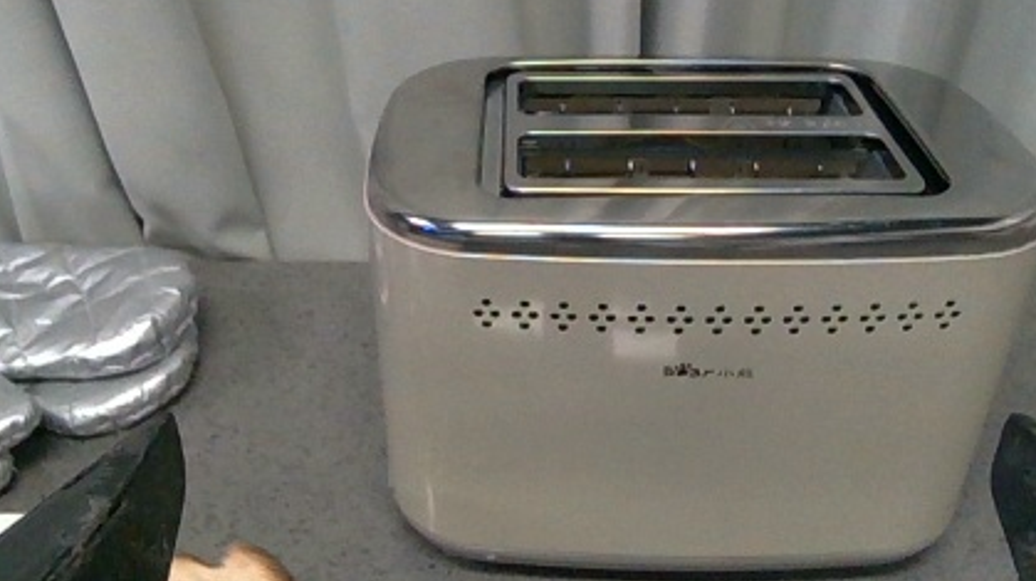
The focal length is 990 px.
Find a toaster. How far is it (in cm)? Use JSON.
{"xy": [698, 357], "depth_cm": 34.7}
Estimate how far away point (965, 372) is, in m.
0.36
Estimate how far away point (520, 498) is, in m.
0.39
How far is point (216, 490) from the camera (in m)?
0.47
